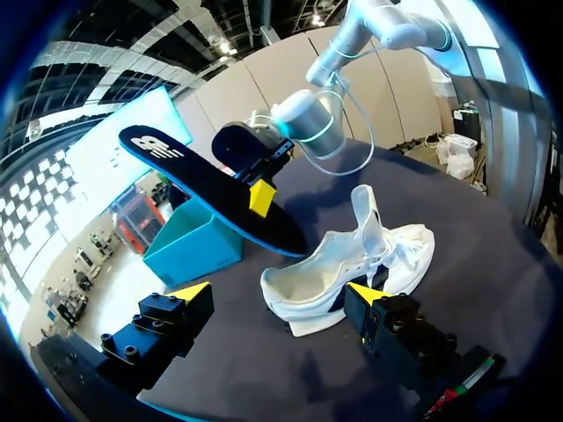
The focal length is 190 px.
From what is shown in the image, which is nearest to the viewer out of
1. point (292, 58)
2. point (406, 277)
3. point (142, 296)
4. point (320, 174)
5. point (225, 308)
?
point (406, 277)

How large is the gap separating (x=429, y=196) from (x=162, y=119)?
1753mm

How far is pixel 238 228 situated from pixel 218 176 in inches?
2.74

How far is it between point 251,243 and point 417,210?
0.451m

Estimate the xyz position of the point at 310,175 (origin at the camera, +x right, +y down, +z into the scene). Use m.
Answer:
(0.126, -0.165, 0.750)

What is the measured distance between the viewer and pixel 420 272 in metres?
0.206

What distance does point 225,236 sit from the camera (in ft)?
1.497

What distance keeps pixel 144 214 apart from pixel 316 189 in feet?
10.068

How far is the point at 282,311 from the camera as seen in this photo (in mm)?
230

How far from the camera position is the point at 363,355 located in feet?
0.601

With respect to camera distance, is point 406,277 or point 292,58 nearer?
point 406,277

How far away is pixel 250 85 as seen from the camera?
1.815m

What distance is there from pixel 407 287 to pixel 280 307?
18.8 centimetres

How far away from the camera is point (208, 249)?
455 millimetres

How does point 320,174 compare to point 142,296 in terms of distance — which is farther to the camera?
point 142,296

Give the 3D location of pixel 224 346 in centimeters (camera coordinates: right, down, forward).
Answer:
(-10.5, 25.3, 28.1)

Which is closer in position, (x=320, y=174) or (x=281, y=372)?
(x=281, y=372)

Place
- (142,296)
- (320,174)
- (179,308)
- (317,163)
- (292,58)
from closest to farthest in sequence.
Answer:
(179,308), (320,174), (317,163), (292,58), (142,296)

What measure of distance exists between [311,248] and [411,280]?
0.778ft

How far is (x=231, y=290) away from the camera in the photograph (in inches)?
16.00

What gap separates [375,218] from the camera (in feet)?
0.559

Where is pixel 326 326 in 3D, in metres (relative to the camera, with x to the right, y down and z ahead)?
(0.072, 0.169, 0.241)

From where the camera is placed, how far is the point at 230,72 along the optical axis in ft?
5.624
